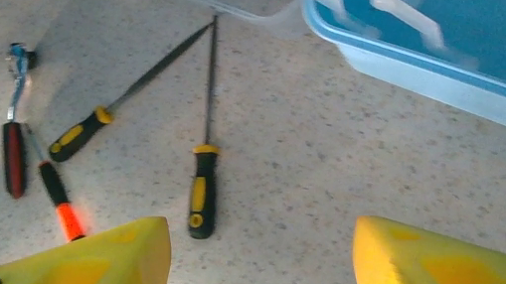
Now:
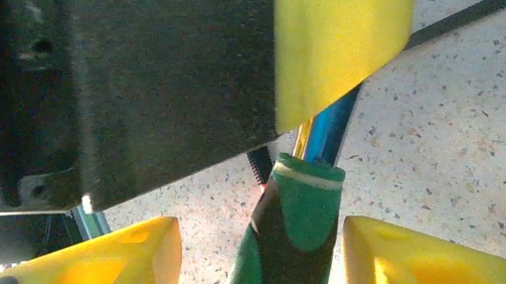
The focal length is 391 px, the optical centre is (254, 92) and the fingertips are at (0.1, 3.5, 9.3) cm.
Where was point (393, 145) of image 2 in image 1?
[135, 152]
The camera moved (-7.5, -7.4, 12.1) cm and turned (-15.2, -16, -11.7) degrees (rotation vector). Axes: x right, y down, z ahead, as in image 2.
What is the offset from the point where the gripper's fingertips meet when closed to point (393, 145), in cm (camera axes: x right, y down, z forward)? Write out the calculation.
Same point in image 1: (135, 152)
Lens distortion: small
With the camera's turn undone = (135, 152) rotated by (15.2, 16, 11.7) degrees = (249, 34)
Disparity in x = 249 - 393 = -144 px
Pixels from centre = 249 - 254 = -5 px
Depth = (focal length * move right - pixels from centre * move ahead) / disparity = (391 * (-7.5) - (-5) * 12.1) / (-144) = (-2932.5 - (-60.5)) / (-144) = -2872 / (-144) = 19.9 cm
Right of the camera = (x - centre x) * depth / focal length = (393 - 254) * 19.9 / 391 = 7.1 cm
Down from the camera = (y - centre y) * depth / focal length = (145 - 92) * 19.9 / 391 = 2.7 cm
Offset = (right, down, depth) - fingertips = (7.1, 2.7, 19.9) - (0.1, 3.5, 9.3) = (7.0, -0.8, 10.6) cm
Would closing now pinch that exact spot? no
